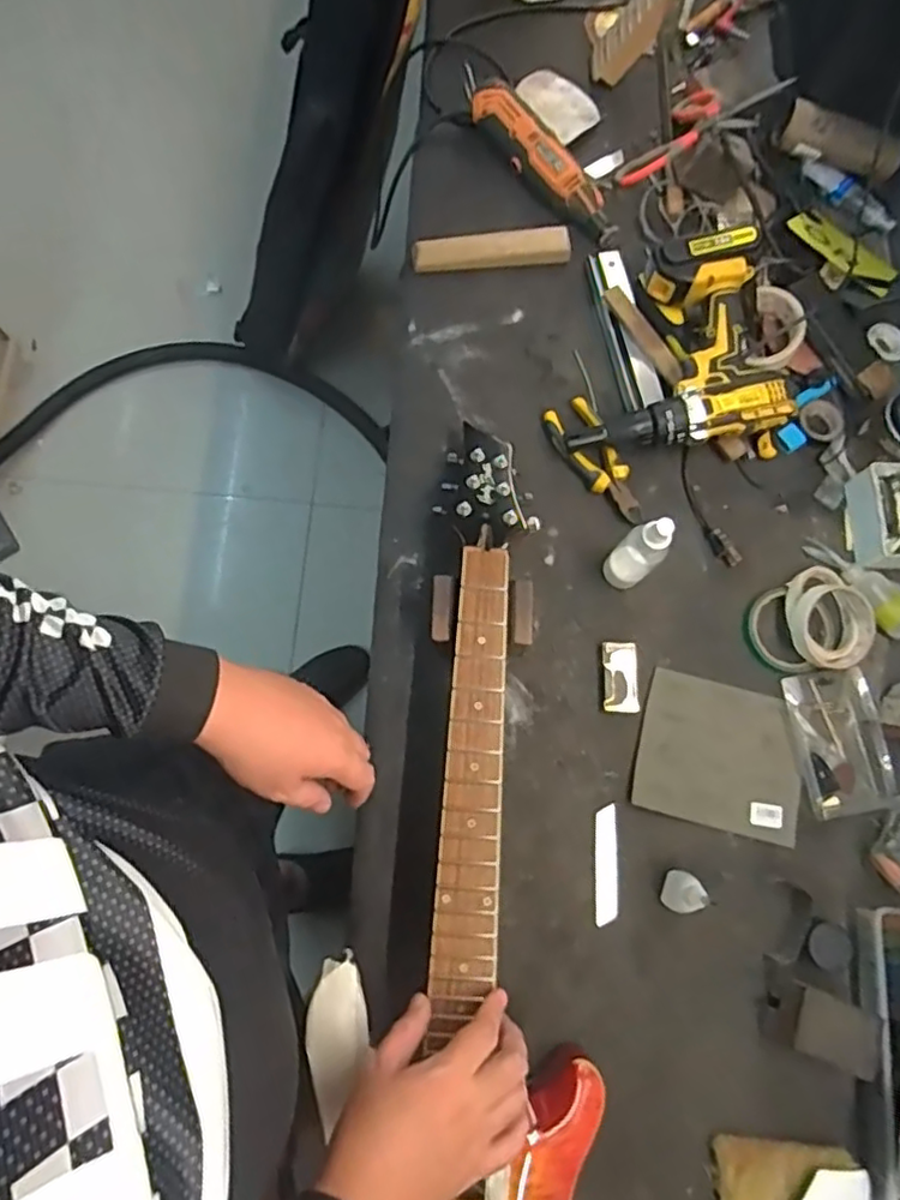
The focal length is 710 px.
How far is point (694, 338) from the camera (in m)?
0.695
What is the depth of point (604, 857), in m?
0.672
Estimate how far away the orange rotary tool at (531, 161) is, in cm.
83.8
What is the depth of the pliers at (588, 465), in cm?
76.2
